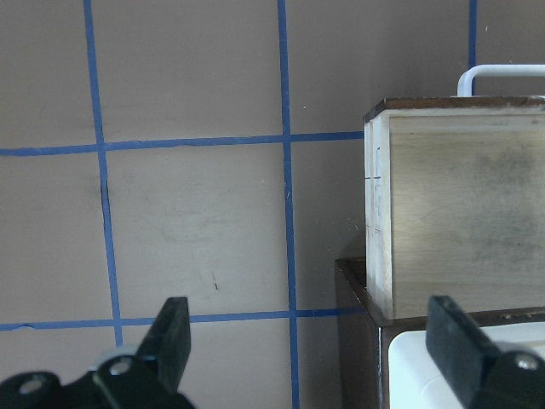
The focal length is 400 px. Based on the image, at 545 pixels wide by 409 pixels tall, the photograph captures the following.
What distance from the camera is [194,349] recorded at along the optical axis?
0.547 metres

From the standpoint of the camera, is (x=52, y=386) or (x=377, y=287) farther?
(x=377, y=287)

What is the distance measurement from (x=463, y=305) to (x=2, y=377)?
1.977ft

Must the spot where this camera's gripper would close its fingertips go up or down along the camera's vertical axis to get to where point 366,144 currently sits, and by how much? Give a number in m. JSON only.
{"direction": "up", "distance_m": 0.098}

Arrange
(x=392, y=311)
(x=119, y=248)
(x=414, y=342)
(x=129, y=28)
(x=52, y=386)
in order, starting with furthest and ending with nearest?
(x=119, y=248), (x=129, y=28), (x=392, y=311), (x=414, y=342), (x=52, y=386)

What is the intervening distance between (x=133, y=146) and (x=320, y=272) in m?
0.295

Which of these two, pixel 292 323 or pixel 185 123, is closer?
pixel 185 123

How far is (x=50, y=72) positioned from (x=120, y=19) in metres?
0.111

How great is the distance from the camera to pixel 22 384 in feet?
0.297

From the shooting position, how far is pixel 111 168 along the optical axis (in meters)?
0.515

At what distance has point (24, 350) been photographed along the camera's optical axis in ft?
1.780

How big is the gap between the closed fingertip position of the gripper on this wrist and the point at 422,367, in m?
0.161

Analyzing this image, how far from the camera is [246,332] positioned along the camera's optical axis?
1.791ft

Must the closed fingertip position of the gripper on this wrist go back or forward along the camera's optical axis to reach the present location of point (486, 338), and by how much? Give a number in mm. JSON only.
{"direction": "back", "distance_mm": 49}

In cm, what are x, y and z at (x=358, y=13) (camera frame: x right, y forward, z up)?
(9.8, 49.7, 23.8)

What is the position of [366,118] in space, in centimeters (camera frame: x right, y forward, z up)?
(8.7, 39.7, 8.5)

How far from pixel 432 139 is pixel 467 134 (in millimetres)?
35

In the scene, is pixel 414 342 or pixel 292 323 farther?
pixel 292 323

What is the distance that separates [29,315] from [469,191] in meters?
0.572

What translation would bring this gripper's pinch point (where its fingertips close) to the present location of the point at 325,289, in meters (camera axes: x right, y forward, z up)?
(0.051, 0.381, -0.078)

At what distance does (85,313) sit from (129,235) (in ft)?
0.409

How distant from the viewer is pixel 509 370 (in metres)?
0.093

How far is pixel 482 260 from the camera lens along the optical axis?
1.335 ft

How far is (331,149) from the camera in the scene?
518 millimetres

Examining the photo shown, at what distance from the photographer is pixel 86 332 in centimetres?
54.1

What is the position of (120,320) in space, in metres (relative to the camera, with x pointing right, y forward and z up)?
(-0.216, 0.540, -0.159)

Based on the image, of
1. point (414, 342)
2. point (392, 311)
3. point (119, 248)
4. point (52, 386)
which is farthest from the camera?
point (119, 248)
